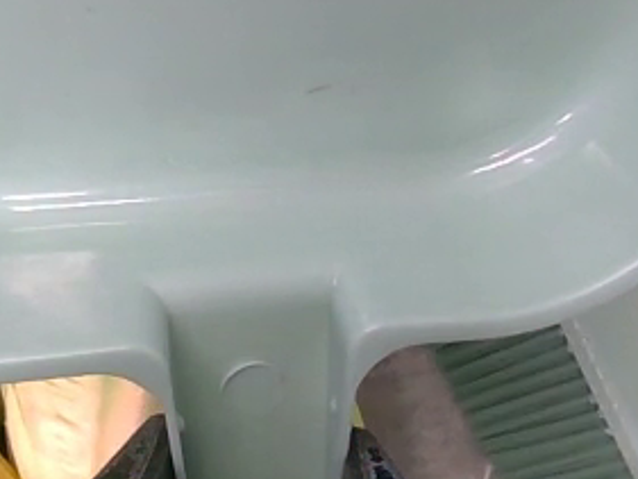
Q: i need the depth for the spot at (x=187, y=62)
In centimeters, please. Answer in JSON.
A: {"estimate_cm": 12.9}
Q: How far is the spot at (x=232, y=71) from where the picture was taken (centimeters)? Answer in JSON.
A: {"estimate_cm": 13.1}
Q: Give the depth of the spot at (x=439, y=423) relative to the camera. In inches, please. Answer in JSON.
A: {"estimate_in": 17.0}
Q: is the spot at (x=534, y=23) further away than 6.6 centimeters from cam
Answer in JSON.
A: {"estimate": true}
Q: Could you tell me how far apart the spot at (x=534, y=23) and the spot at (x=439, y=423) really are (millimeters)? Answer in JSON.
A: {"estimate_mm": 324}
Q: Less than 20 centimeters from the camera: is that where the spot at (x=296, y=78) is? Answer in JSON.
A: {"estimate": true}
